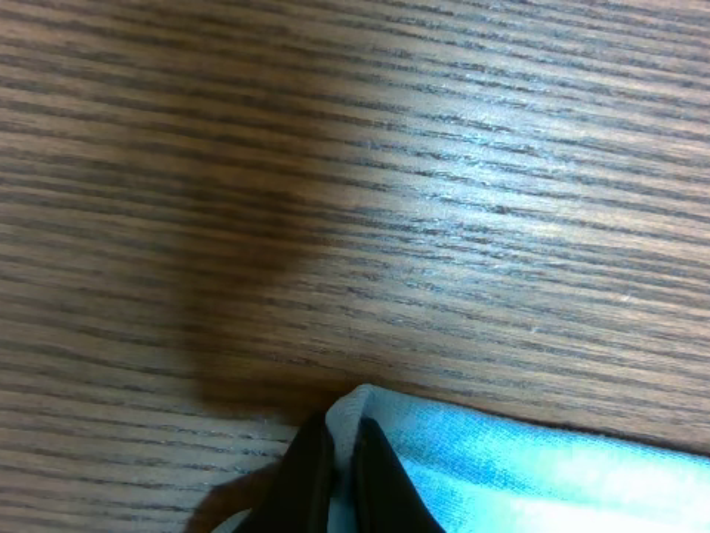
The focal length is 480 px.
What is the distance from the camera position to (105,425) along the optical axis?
9.6 centimetres

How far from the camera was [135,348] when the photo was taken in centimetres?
9.3

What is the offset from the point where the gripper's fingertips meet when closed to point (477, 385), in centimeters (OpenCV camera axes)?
(2.7, -1.0, 0.3)

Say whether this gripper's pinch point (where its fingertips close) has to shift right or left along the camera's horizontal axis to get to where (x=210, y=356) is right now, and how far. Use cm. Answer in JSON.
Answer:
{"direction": "left", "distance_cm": 2.6}

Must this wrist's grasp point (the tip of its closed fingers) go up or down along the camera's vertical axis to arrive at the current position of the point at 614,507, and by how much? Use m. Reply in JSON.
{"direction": "down", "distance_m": 0.018}

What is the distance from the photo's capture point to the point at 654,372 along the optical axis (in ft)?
0.325

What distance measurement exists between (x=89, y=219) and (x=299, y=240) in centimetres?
3.9

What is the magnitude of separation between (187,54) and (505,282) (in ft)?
0.233

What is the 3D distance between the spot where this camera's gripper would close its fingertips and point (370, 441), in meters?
0.017

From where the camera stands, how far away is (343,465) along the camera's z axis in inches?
3.42

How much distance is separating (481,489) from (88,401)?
83 mm

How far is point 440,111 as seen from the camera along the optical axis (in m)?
0.086

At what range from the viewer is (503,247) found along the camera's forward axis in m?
0.092

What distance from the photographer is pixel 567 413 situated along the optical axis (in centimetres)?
10.0

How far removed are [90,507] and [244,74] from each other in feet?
0.308

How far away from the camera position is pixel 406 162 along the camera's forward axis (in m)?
0.088

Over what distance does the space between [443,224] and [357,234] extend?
0.053 feet

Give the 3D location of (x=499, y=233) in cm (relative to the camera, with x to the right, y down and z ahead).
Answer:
(2.7, -0.6, 9.1)

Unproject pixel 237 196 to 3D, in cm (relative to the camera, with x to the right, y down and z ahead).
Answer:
(-2.2, -1.3, 8.8)

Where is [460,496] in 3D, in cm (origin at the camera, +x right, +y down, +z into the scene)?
(2.2, 4.9, 10.1)

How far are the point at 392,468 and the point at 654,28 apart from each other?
0.087 metres

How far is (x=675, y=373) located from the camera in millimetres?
99
